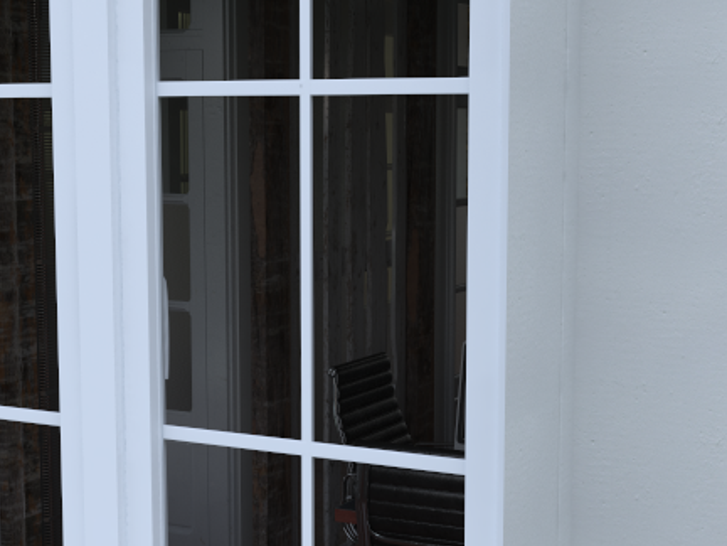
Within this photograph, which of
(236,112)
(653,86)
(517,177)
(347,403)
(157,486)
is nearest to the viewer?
(517,177)

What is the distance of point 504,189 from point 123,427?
0.77 m

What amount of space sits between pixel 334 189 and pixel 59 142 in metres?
3.59

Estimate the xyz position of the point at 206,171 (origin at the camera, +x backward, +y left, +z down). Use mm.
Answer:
(-5864, 618, -399)

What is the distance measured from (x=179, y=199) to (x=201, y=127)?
1.01 ft

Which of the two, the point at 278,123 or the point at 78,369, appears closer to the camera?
the point at 78,369

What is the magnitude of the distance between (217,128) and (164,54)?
39 cm

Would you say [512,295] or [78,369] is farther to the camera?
[78,369]

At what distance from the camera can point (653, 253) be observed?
2.10 meters

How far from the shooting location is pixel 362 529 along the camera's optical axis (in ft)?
13.8

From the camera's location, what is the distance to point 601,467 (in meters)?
2.16

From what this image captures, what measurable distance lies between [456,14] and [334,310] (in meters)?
1.61

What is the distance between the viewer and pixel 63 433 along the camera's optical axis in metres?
2.47

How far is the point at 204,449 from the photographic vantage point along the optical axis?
6002 millimetres

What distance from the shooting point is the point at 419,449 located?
405 centimetres

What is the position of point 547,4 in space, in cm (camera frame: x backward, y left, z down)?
(-200, -25, -36)

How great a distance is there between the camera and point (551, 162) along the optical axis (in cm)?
204

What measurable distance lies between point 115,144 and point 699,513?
41.6 inches

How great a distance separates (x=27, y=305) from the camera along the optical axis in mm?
4449

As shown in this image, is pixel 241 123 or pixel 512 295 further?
pixel 241 123

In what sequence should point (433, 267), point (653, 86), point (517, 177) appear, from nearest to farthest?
1. point (517, 177)
2. point (653, 86)
3. point (433, 267)

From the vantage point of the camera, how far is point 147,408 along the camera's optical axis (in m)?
2.39

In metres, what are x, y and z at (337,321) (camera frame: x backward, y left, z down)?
(-6.06, 0.11, 0.20)
